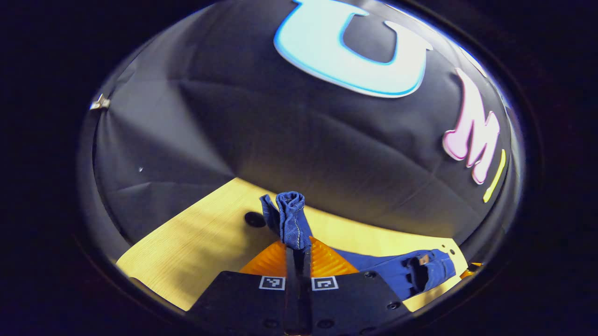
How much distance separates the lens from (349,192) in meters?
0.351

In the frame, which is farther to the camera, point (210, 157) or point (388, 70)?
point (210, 157)

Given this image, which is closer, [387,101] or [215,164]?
[387,101]

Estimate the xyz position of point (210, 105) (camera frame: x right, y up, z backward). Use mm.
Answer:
(-202, 170, -272)

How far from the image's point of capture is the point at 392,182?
0.300 metres

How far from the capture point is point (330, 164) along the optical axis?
31.4cm

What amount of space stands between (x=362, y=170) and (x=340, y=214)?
0.607ft

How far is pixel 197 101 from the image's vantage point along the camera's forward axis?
26.0 centimetres

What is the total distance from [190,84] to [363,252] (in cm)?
65.3

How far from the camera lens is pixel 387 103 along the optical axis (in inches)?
8.26

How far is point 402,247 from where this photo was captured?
34.5 cm

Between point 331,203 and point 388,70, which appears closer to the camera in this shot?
point 388,70

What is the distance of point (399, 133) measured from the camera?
234 mm

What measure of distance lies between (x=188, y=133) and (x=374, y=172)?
46.1 cm

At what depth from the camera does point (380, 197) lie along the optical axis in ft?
1.096

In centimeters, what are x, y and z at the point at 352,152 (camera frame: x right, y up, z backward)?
(10.7, 4.1, -28.2)

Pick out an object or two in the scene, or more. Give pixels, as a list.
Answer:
- bunched cuffs (289, 216)

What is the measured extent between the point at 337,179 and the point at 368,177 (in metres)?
0.074
